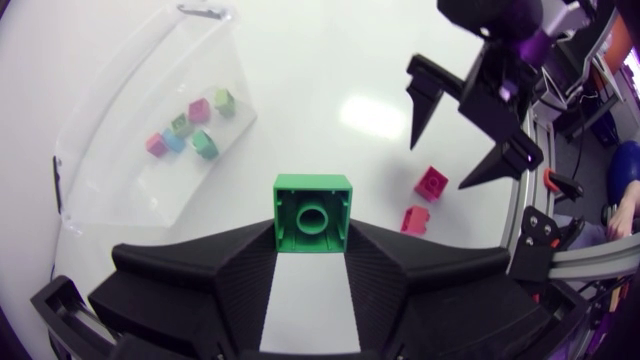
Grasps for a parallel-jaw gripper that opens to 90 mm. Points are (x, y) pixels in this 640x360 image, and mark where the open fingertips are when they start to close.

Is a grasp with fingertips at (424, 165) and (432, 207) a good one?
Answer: Yes

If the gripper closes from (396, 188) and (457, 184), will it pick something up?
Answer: Yes

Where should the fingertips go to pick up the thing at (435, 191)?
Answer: [[412, 173], [444, 198]]

